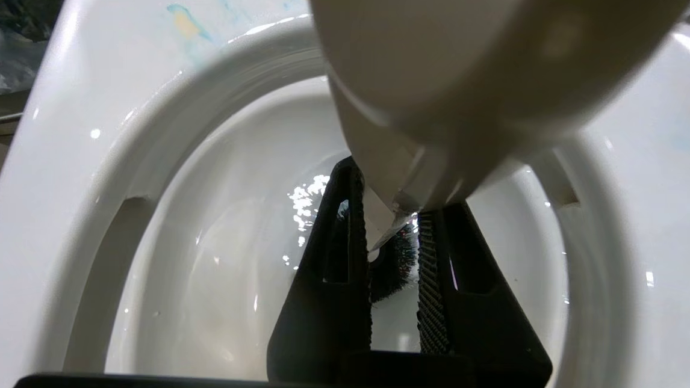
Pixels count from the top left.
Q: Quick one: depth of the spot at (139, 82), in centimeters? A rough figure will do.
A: 20 cm
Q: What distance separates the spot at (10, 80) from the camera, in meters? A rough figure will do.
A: 0.36 m
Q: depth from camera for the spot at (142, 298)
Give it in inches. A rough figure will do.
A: 10 in
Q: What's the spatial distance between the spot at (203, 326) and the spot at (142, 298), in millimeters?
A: 63 mm
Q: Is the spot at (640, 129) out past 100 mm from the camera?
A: Yes
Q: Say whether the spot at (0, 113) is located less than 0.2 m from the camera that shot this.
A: No
